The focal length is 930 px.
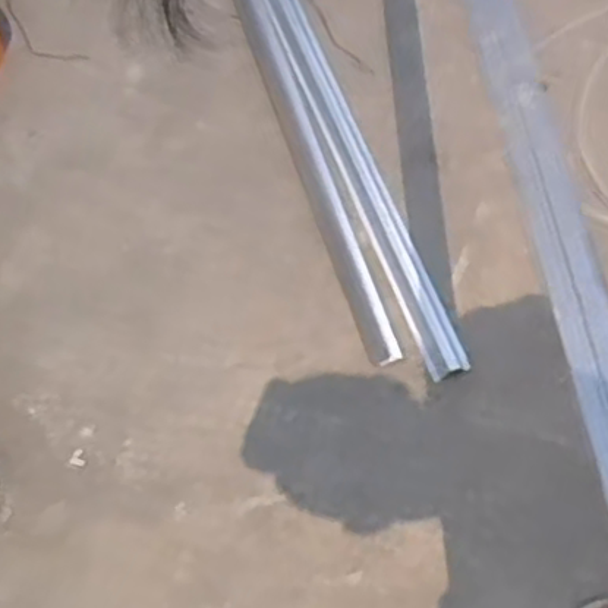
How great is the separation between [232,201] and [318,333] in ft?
0.719

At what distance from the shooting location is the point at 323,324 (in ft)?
3.753

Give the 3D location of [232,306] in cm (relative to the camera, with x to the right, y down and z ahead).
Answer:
(-9.0, 0.4, 115.3)

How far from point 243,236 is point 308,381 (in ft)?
0.684

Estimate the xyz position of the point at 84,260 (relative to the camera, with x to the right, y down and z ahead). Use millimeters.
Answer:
(-282, -56, 1182)

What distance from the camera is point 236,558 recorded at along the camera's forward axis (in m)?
1.029

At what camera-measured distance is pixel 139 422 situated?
3.583 feet

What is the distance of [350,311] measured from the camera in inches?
45.26

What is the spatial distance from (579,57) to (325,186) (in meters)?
0.432

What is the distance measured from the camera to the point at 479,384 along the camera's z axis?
1.122 metres

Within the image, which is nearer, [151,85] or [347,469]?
[347,469]

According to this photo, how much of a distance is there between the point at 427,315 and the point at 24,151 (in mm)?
584

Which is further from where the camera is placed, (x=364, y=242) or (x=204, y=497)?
(x=364, y=242)

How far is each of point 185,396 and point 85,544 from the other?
0.203 m

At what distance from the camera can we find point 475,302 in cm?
117.2

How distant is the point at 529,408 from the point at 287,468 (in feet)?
0.972

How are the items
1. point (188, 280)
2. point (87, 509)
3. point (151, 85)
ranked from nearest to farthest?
point (87, 509) → point (188, 280) → point (151, 85)

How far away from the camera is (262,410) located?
43.57 inches

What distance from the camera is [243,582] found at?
3.344 ft

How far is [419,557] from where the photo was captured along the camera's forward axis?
1.040 m

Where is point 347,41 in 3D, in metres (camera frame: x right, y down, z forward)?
(0.064, -0.380, 1.344)

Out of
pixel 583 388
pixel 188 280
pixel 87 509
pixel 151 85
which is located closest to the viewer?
pixel 583 388
